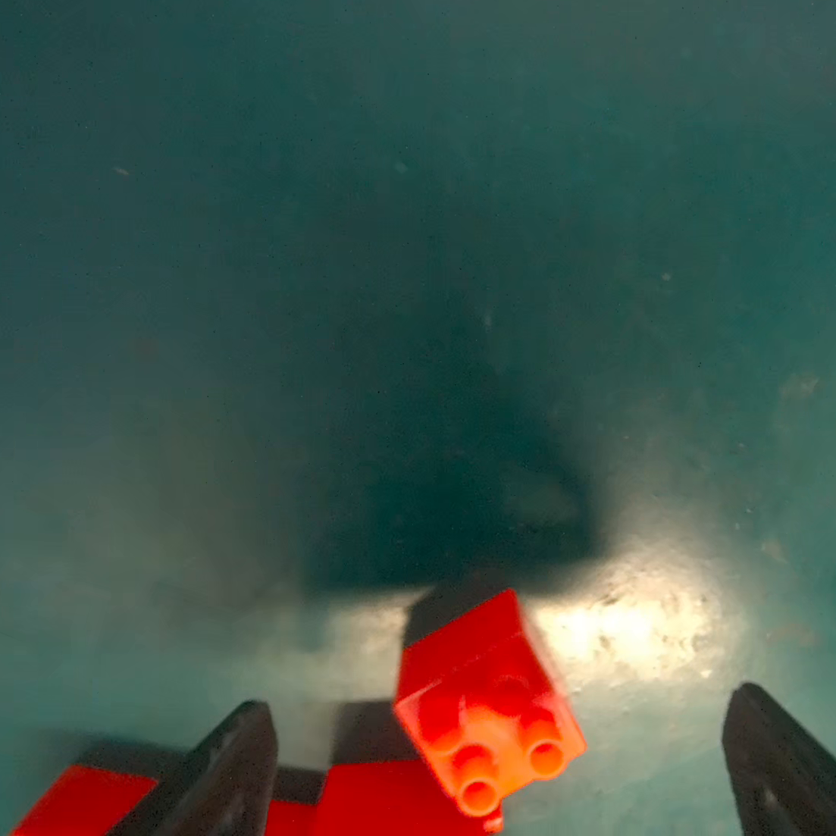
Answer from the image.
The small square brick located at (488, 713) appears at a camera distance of 10.6 cm.
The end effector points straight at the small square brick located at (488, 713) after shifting 0.0 cm left and 1.4 cm down.
